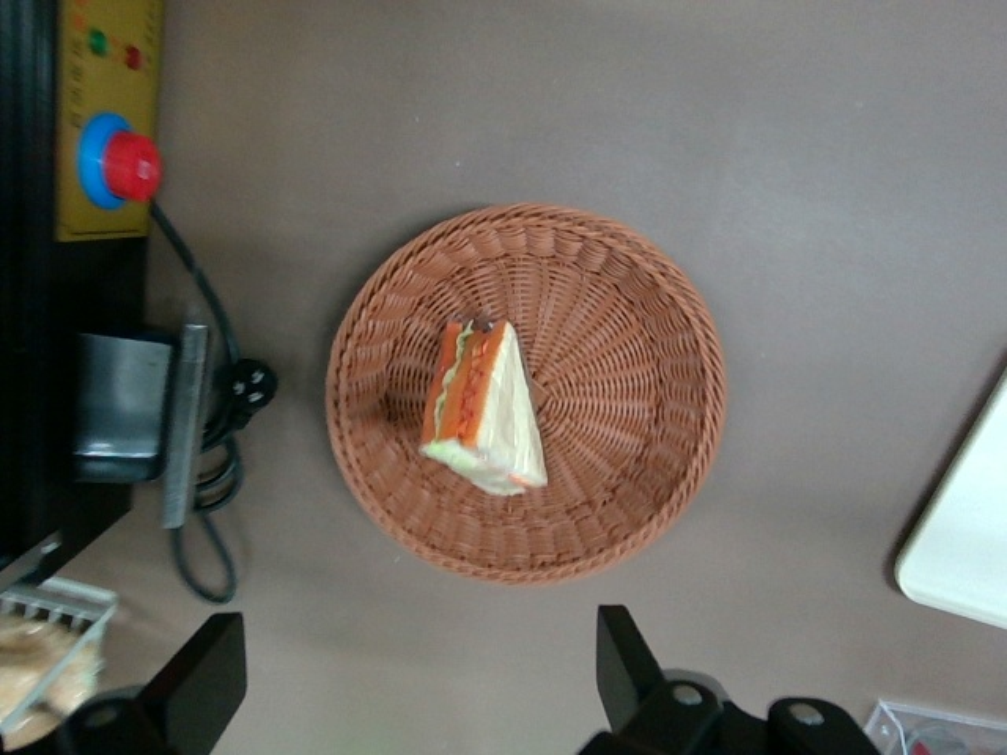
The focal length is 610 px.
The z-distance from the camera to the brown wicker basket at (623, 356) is four hundred seventy-five millimetres.
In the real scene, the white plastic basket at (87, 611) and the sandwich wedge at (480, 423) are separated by three hundred eighty-four millimetres, point to point.
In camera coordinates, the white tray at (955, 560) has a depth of five hundred forty-six millimetres.
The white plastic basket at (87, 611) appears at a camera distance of four hundred ninety-two millimetres.
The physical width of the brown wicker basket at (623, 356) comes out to two hundred eighty-seven millimetres.
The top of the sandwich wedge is one hundred thirty-four millimetres above the table.
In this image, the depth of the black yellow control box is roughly three hundred forty millimetres.
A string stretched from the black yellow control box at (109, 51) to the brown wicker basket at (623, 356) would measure three hundred seventy-nine millimetres.
